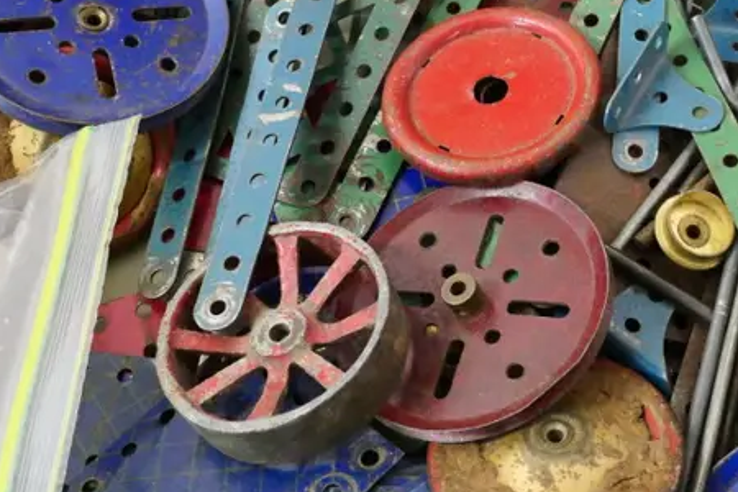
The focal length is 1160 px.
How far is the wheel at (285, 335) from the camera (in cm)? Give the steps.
Opposite edges: (155, 343), (411, 343)
Real size ≈ 6.7 cm
Size in pixels = 411 − 155 = 256 px
Depth = focal length × real size ÷ size in pixels = 1160 × 6.7 ÷ 256 = 30.4 cm
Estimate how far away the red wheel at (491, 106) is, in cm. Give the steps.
Opposite edges: (381, 95), (599, 95)
Real size ≈ 6.2 cm
Size in pixels = 599 − 381 = 218 px
Depth = focal length × real size ÷ size in pixels = 1160 × 6.2 ÷ 218 = 33.0 cm
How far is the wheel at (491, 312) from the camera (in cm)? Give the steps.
Opposite edges: (476, 186), (476, 440)
Real size ≈ 6.7 cm
Size in pixels = 440 − 186 = 254 px
Depth = focal length × real size ÷ size in pixels = 1160 × 6.7 ÷ 254 = 30.6 cm
